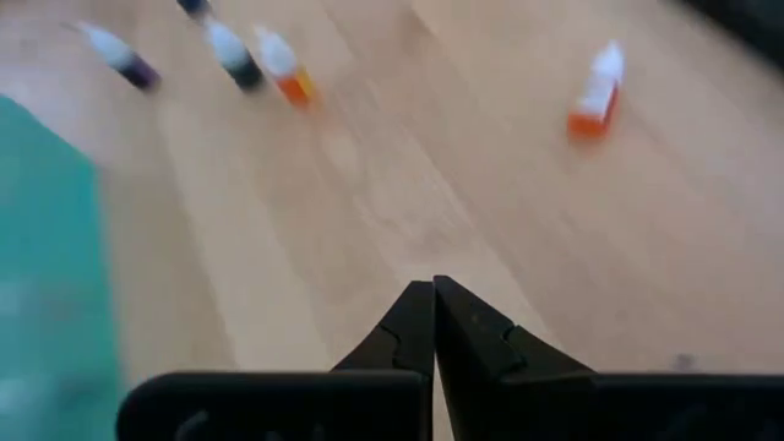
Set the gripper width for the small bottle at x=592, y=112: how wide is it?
1.6 cm.
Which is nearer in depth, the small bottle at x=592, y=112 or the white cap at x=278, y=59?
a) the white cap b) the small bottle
b)
